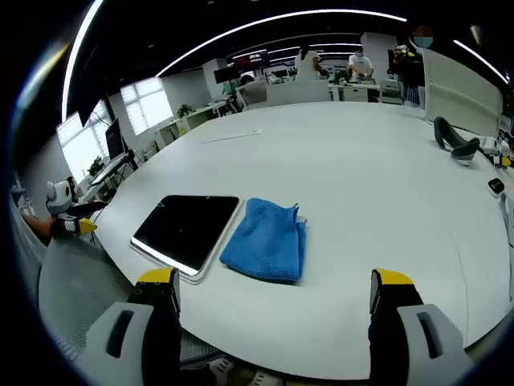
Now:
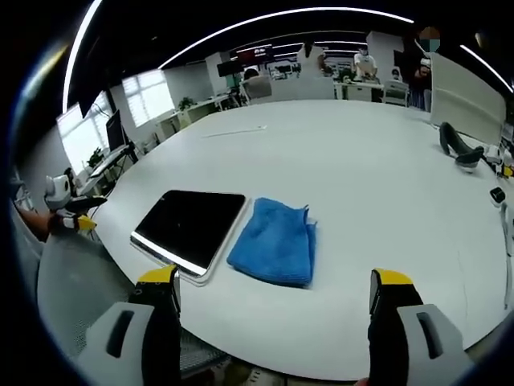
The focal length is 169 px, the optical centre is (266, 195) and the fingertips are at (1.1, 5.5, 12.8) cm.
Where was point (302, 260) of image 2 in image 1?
[291, 257]
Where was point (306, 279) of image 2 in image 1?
[295, 275]
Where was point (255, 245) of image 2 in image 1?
[247, 244]
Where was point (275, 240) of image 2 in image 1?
[266, 237]
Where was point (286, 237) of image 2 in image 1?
[276, 235]
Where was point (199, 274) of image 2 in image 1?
[193, 273]
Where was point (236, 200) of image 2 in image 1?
[230, 202]
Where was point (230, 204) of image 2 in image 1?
[224, 206]
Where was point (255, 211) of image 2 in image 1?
[248, 212]
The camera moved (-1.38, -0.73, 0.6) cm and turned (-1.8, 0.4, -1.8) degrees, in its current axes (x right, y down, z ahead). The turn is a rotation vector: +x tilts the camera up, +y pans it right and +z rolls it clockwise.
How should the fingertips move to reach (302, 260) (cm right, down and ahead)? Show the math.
Match in image 1: (291, 257)
Lens distortion: too large to triangulate
Estimated depth: about 16.2 cm
Right of the camera: about 3.7 cm
Down from the camera: about 6.7 cm
From the fingertips = (right, down, depth) - fingertips = (3.7, 6.7, 16.2) - (1.1, 5.5, 12.8) = (2.6, 1.2, 3.4) cm
Would closing now pinch that exact spot? no
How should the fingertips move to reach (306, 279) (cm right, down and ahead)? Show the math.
Match in image 1: (295, 275)
Lens distortion: too large to triangulate
Estimated depth: about 14.7 cm
Right of the camera: about 3.9 cm
Down from the camera: about 8.2 cm
From the fingertips = (right, down, depth) - fingertips = (3.9, 8.2, 14.7) - (1.1, 5.5, 12.8) = (2.8, 2.7, 1.9) cm
Would closing now pinch that exact spot? no
